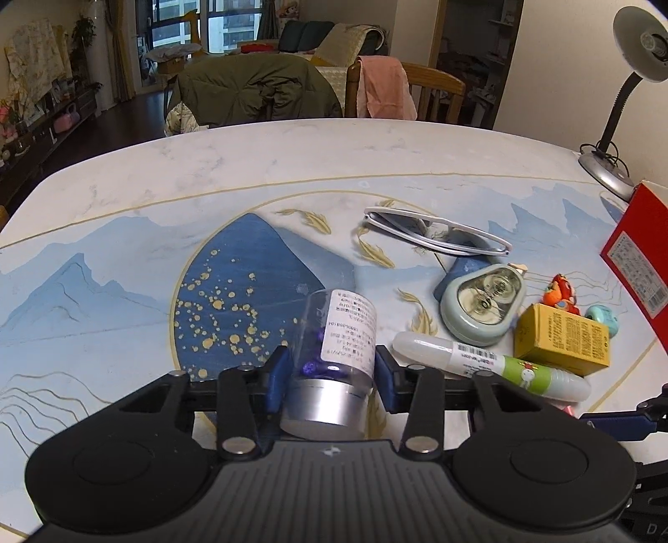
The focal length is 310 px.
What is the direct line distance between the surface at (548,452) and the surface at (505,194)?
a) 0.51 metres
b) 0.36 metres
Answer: b
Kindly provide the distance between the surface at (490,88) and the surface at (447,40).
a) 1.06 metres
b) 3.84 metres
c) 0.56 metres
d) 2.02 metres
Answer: d
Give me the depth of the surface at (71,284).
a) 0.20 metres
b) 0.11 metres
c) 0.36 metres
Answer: a
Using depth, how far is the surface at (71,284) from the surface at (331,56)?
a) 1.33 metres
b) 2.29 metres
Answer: b
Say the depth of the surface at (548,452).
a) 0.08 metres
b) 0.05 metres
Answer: b
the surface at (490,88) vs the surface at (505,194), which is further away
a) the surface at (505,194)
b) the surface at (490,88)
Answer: b
